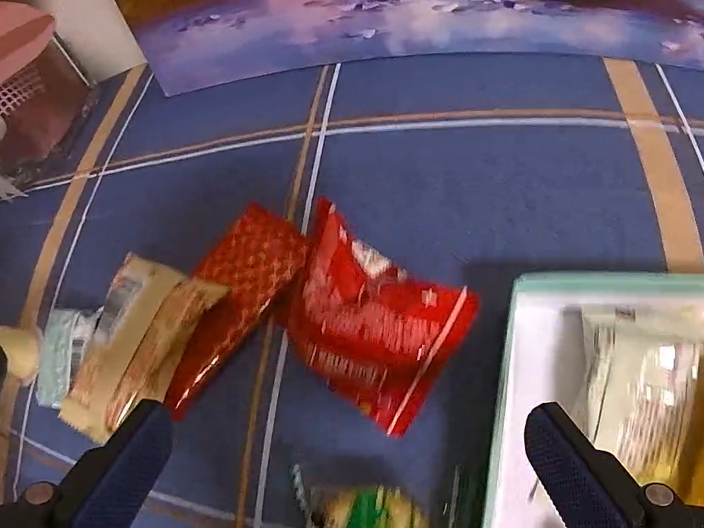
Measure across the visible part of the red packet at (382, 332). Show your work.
Physical span ≈ 6.1 cm
Edge pixels: (302, 282), (440, 369)
Span in pixels = √((440 − 302)² + (369 − 282)²) = 163 px
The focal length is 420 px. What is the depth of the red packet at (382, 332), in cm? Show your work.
Depth = focal length × physical span ÷ span in pixels = 420 × 6.1 ÷ 163 = 15.7 cm
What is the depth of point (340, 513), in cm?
14.8
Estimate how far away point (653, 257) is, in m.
0.170
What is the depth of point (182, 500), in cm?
18.5
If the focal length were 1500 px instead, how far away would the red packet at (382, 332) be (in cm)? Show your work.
Depth = focal length × physical span ÷ span in pixels = 1500 × 6.1 ÷ 163 = 56.1 cm
